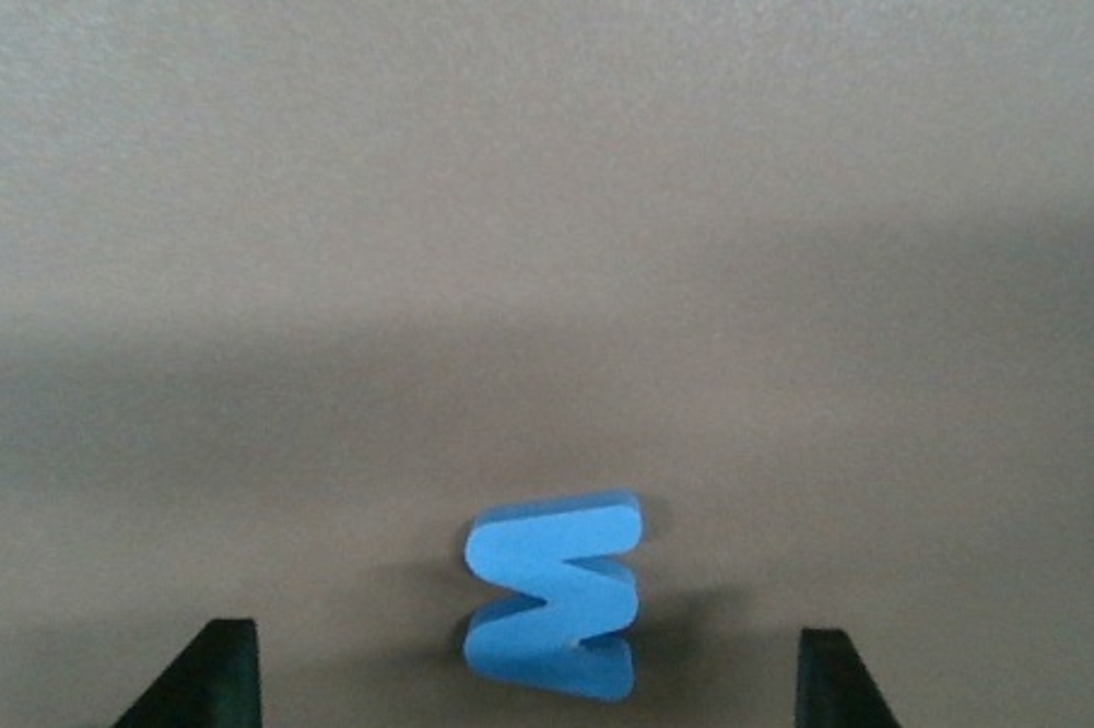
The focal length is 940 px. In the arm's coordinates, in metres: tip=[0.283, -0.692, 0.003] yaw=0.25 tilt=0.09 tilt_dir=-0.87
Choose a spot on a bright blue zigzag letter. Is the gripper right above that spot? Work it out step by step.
Bright blue zigzag letter: at (555, 599)
Where the gripper would land: (530, 655)
Offset right in the image ≈ 0.005 m
Offset up in the image ≈ 0.011 m
Image right, in the arm's axes = (cos(yaw), sin(yaw)) = (cos(0.25), sin(0.25)) = (0.969, 0.247)
Image up, in the arm's axes = (-sin(yaw), cos(yaw)) = (-0.247, 0.969)
Move = offset right * image right + offset up * image up = 0.005 * (0.969, 0.247) + 0.011 * (-0.247, 0.969) = (0.002, 0.012) m
Goal = tip + move = (0.283, -0.692) + (0.002, 0.012) = (0.285, -0.680) m
Length of the move = sqrt(0.002^2 + 0.012^2) = 0.012 m
Lined up (within 0.02 m)? 0.012 < 0.02, so yes
